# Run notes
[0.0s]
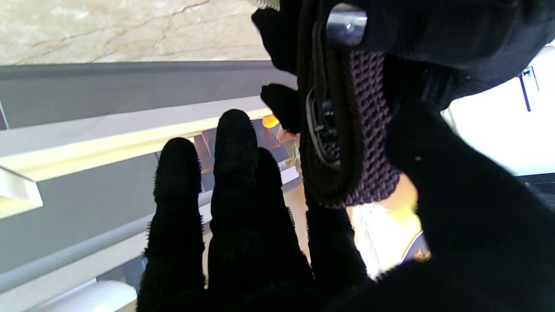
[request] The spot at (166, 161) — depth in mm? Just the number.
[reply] 104
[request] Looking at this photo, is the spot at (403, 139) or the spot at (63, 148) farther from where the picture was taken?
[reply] spot at (63, 148)
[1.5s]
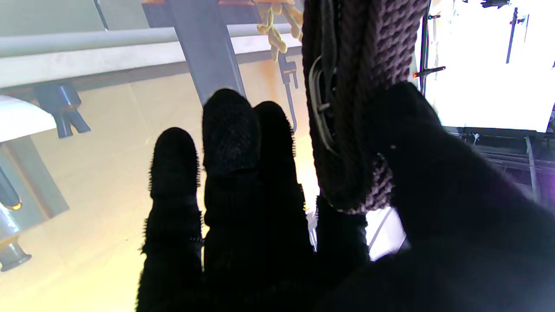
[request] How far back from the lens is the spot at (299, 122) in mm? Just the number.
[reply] 523
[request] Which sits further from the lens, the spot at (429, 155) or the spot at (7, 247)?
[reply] spot at (7, 247)
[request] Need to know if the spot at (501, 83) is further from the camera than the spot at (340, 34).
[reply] Yes
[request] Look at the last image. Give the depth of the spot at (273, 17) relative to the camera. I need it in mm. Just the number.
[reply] 455
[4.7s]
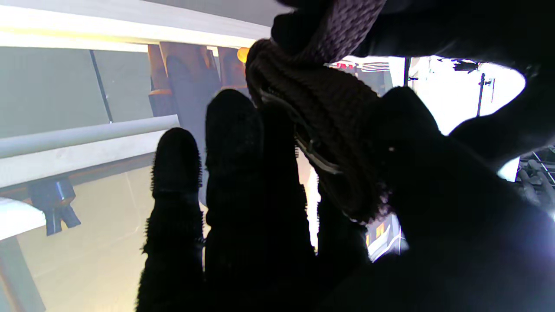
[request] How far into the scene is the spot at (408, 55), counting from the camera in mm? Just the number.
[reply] 124
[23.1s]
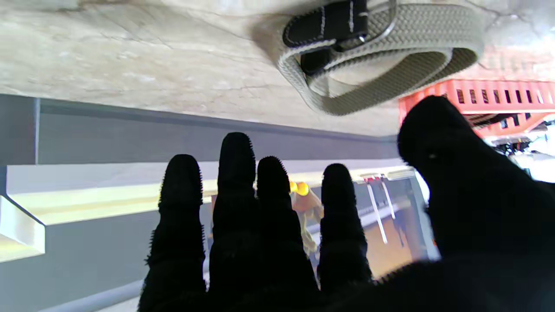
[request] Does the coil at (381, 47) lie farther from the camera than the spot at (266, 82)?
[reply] No
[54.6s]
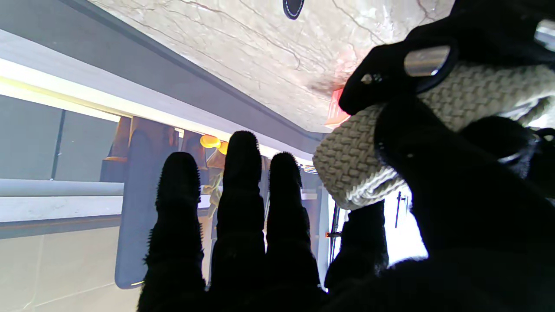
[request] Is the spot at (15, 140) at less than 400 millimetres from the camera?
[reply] Yes
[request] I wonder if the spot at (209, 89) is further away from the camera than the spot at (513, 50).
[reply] Yes
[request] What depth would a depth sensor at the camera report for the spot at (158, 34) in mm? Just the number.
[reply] 371
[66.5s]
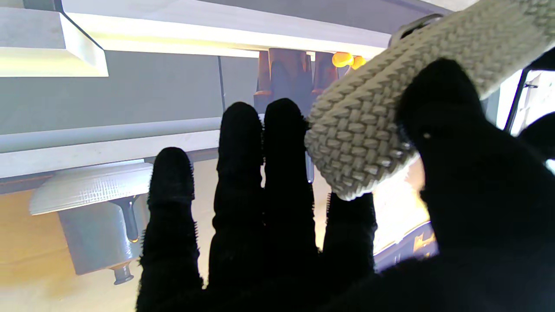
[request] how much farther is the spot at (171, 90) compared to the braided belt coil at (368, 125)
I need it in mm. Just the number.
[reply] 232
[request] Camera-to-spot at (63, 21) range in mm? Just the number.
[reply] 249
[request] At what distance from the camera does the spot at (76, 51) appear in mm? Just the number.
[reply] 259
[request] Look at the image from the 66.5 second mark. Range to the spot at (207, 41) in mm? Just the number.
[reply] 329
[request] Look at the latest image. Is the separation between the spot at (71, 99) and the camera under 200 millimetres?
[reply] No
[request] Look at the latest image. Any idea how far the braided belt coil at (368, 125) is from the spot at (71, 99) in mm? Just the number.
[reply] 323
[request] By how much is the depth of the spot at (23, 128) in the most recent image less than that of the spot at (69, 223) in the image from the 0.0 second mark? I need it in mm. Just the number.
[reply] 37
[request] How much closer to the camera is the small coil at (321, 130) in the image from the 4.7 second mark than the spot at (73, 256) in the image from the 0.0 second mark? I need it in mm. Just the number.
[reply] 178
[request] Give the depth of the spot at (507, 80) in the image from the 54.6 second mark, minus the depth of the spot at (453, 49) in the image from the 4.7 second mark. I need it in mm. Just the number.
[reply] -25
